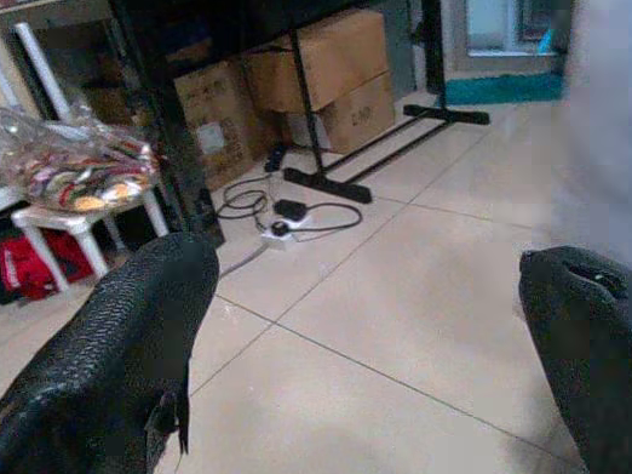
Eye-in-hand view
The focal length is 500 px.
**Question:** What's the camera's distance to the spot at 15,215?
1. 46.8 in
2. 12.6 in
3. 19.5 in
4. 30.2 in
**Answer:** 1.

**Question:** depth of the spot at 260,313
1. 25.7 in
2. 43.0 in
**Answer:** 2.

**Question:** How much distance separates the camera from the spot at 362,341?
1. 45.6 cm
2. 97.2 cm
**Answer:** 2.

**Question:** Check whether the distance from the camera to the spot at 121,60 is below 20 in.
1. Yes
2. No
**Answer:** 2.

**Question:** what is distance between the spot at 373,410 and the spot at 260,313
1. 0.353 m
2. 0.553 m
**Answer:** 1.

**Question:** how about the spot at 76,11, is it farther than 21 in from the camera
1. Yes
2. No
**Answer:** 1.

